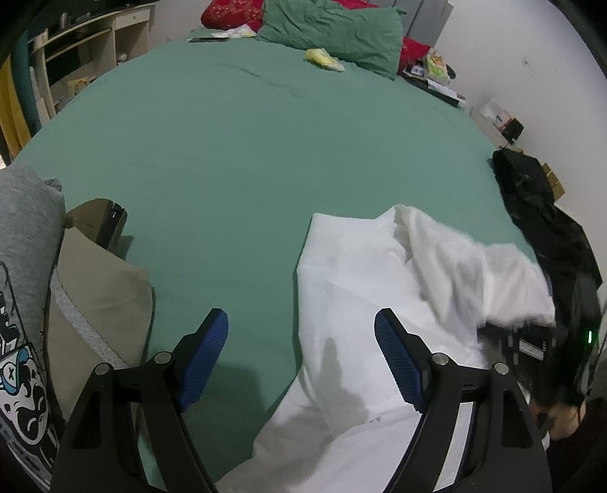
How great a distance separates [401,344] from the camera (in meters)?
0.08

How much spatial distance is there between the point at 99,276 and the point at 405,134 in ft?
1.71

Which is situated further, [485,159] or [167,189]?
[485,159]

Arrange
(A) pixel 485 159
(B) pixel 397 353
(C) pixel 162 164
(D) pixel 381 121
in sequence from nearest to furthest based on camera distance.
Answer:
(B) pixel 397 353
(C) pixel 162 164
(D) pixel 381 121
(A) pixel 485 159

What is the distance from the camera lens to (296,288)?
0.618ft

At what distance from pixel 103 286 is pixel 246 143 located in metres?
0.23

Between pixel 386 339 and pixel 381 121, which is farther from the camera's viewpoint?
pixel 381 121

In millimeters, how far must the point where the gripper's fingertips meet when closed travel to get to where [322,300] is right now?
43

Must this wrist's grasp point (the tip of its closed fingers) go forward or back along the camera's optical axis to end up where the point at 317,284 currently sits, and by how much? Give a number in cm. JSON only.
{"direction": "forward", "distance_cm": 4.5}

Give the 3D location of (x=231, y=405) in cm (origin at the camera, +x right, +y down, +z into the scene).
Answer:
(-4.8, 10.9, 13.1)

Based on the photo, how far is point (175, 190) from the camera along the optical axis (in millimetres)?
207

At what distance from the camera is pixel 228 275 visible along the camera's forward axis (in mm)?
180

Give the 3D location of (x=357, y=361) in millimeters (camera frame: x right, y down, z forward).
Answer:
(42, 82, 153)

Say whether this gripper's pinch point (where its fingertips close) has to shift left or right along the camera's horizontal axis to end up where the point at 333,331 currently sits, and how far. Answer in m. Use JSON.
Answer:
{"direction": "right", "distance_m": 0.024}

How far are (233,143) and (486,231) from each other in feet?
1.42

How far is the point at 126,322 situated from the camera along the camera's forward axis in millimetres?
111

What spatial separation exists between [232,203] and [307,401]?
18.1 cm

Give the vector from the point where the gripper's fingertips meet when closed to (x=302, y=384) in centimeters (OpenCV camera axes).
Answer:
(0.2, 5.5, 0.7)

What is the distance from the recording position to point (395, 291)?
0.19 metres

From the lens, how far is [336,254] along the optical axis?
0.643ft

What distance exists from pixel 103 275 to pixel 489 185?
28.25 inches

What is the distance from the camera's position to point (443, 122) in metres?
0.58

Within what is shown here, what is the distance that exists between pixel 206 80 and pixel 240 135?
0.23 metres

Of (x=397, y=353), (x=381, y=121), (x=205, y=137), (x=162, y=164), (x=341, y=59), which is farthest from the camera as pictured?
(x=341, y=59)

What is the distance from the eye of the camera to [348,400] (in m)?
0.14

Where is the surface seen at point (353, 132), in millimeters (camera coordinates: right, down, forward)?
(87, -192, 345)
